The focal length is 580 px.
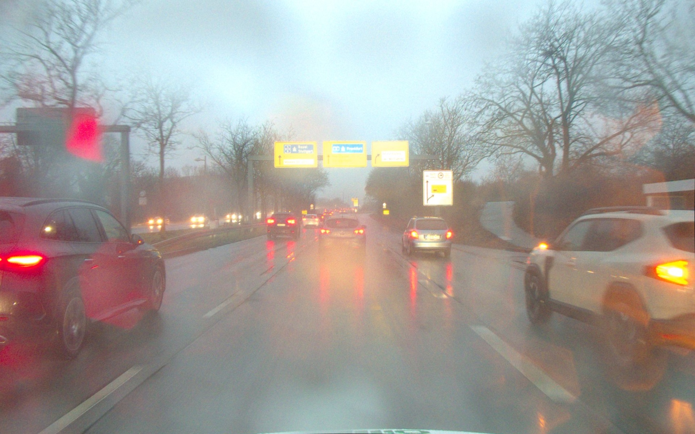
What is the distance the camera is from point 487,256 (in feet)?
154

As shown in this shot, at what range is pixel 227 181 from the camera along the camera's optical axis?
46592mm

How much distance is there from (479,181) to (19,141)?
3230 centimetres

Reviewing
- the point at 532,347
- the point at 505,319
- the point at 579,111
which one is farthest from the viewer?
the point at 579,111

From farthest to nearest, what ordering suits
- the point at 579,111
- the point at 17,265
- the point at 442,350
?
the point at 442,350
the point at 579,111
the point at 17,265

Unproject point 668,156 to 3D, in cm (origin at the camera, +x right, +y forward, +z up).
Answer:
(1391, 2577, 241)

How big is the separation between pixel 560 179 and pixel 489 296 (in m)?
15.5

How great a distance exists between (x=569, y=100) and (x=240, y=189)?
25900 millimetres

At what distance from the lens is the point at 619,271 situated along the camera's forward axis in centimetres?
618

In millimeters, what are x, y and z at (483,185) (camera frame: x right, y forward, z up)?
(10489, 47147, 2161)

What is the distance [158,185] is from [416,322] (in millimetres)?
23513

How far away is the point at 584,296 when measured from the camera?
7.05 m

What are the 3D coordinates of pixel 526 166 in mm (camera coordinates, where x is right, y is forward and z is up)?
(13732, 46302, 3510)

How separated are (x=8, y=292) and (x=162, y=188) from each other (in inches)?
1170

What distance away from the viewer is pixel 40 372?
17.2ft

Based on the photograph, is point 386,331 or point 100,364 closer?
point 100,364

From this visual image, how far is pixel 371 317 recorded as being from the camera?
1861 inches

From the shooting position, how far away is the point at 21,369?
15.9ft

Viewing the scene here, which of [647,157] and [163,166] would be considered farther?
[163,166]

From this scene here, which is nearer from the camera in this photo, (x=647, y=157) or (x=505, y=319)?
(x=505, y=319)

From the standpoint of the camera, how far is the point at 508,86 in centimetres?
3329

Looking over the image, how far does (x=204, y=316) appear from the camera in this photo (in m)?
8.76

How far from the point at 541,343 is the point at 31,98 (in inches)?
709
